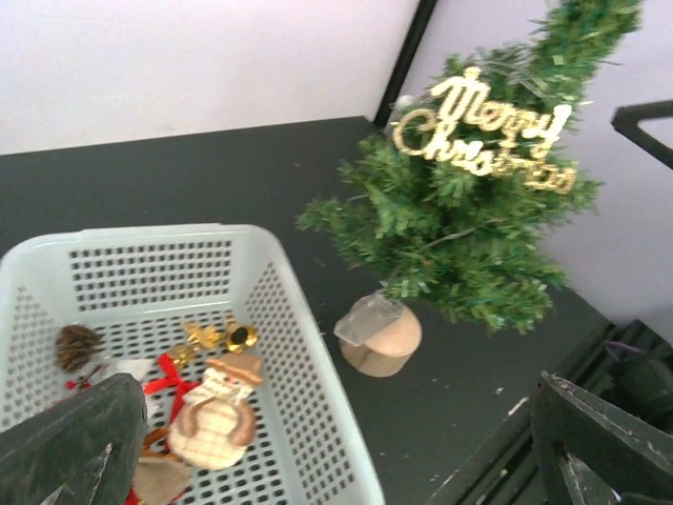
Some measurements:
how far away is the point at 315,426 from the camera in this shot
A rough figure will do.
approximately 38 centimeters
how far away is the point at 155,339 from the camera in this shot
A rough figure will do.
approximately 46 centimeters
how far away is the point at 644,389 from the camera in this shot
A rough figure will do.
approximately 47 centimeters
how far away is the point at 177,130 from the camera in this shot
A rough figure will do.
approximately 75 centimeters
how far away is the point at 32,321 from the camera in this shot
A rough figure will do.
approximately 38 centimeters
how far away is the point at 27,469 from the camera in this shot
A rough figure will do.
approximately 6 centimeters
